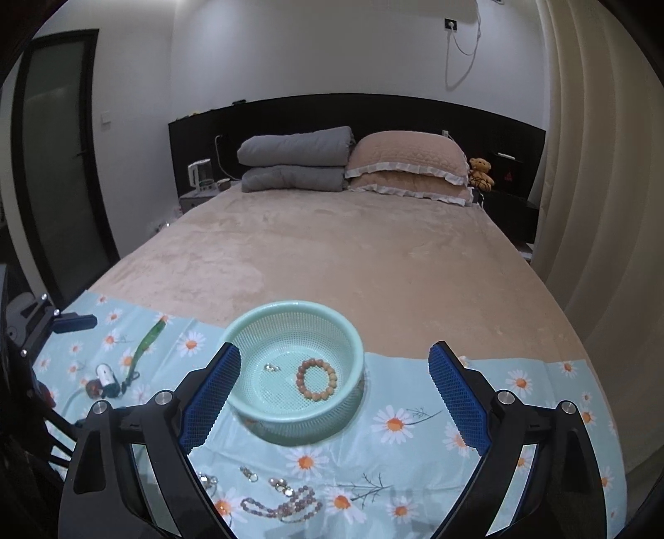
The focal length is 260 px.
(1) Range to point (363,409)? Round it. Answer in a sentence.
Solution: The camera is separated from point (363,409) by 33 centimeters.
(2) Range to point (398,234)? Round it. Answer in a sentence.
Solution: The camera is separated from point (398,234) by 83 centimeters.
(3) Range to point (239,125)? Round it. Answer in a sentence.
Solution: The camera is separated from point (239,125) by 158 centimeters.
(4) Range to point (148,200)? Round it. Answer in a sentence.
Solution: The camera is separated from point (148,200) by 169 centimeters.
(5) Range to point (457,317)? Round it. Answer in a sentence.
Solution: The camera is separated from point (457,317) by 48 centimeters.
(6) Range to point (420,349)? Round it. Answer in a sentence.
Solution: The camera is separated from point (420,349) by 42 centimeters.
